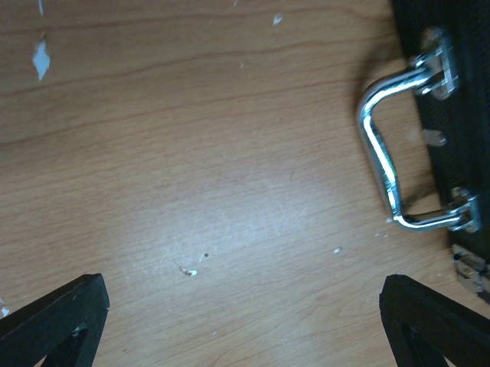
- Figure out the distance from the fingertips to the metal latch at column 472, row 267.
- 20.0 cm
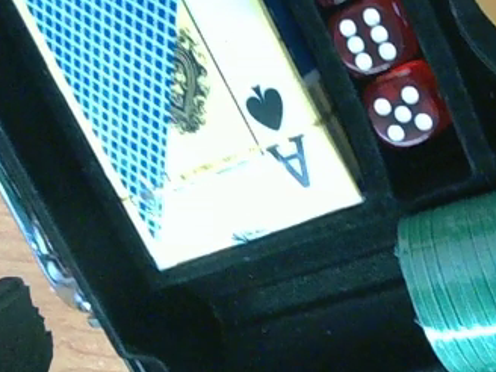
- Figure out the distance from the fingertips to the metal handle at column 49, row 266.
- 14.0 cm
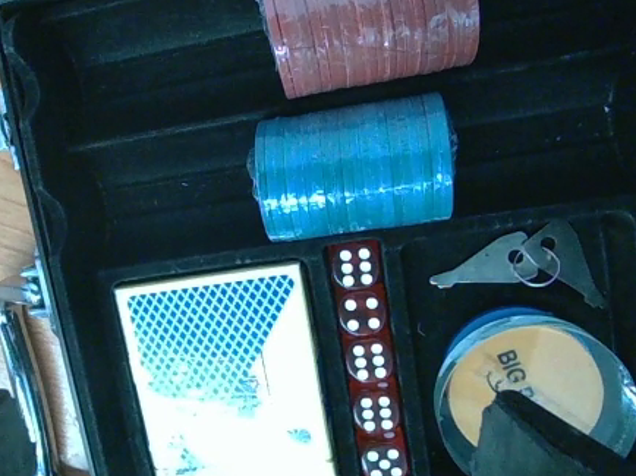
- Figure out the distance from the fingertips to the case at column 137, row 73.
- 14.0 cm
